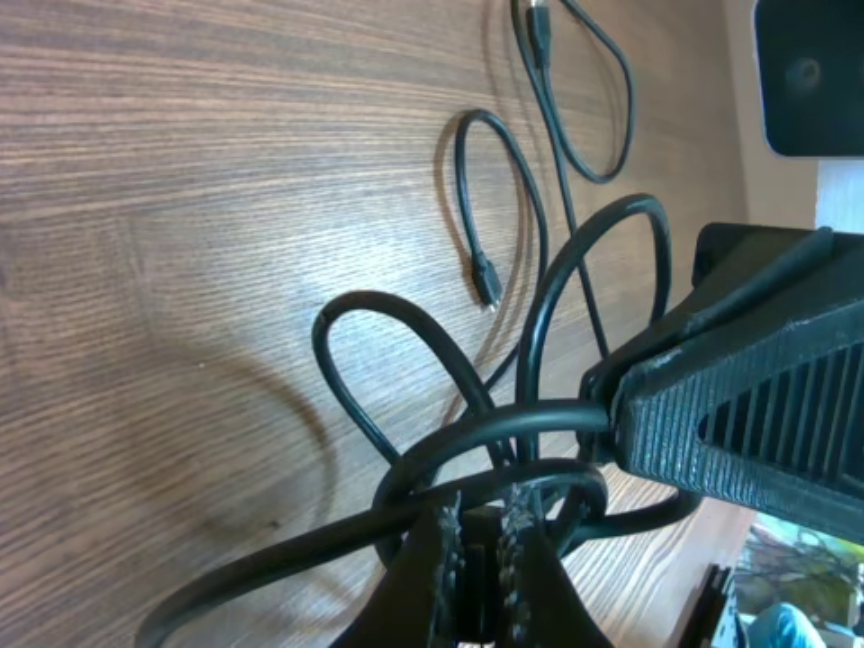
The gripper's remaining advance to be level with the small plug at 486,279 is 231 millimeters.
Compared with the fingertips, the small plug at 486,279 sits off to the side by 3 millimeters right.
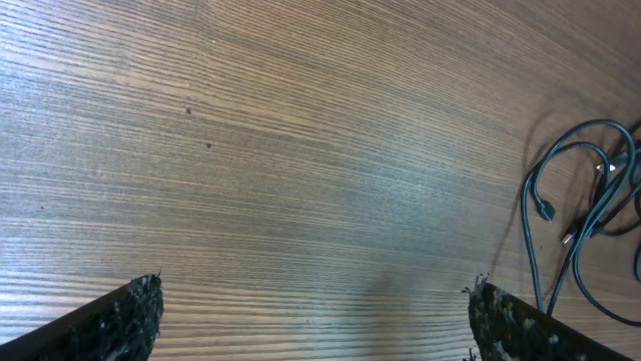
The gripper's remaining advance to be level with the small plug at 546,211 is 239 millimeters.
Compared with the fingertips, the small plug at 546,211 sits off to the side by 252 millimeters right.
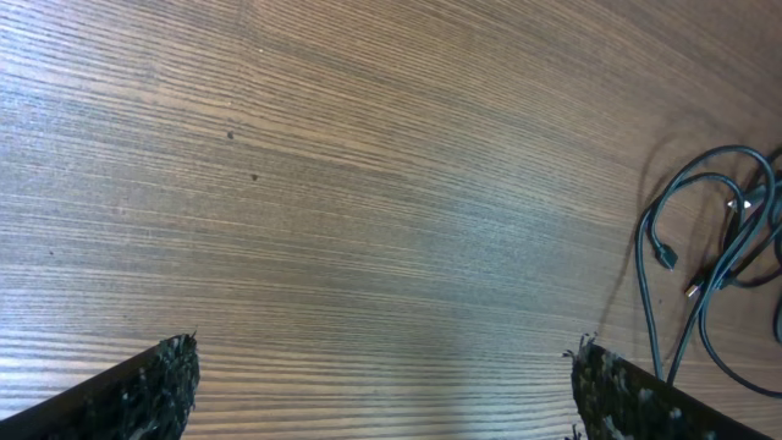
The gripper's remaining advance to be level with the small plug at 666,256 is 238 millimeters.
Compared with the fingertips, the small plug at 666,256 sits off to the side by 251 millimeters right.
